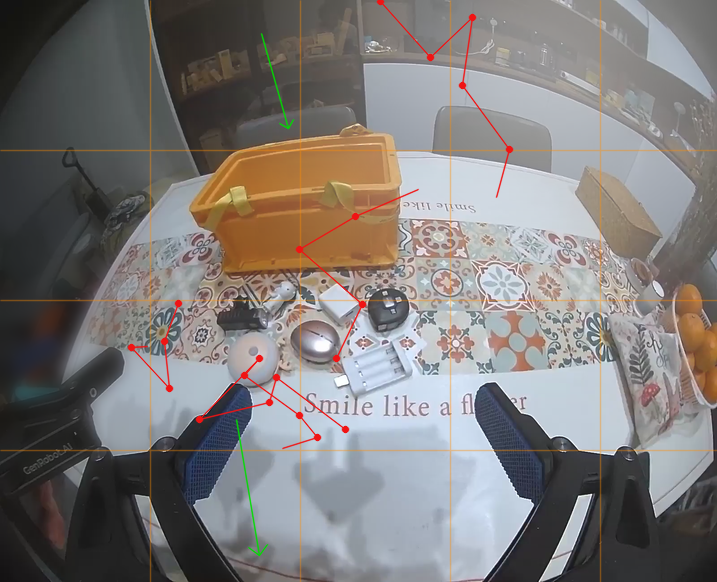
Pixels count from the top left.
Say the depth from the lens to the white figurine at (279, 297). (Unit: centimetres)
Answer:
around 37.1 cm
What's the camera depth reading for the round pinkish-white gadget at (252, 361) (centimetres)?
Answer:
around 31.1 cm
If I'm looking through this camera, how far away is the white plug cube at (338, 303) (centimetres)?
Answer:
around 36.2 cm
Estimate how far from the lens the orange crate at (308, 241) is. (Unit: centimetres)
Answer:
around 38.6 cm
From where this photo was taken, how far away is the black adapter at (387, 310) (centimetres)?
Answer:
around 34.8 cm
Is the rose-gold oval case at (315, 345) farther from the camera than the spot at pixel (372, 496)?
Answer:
yes
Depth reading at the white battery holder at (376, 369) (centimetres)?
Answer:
around 32.7 cm
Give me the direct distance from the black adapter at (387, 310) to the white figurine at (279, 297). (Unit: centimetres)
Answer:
around 14.9 cm
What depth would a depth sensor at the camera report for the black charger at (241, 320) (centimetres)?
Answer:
around 35.1 cm
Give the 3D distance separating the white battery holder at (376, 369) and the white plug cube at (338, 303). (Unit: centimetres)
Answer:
around 10.0 cm
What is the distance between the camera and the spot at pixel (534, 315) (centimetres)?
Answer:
around 35.8 cm
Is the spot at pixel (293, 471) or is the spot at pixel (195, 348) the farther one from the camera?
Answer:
the spot at pixel (195, 348)
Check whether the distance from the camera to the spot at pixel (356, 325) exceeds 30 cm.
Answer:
yes
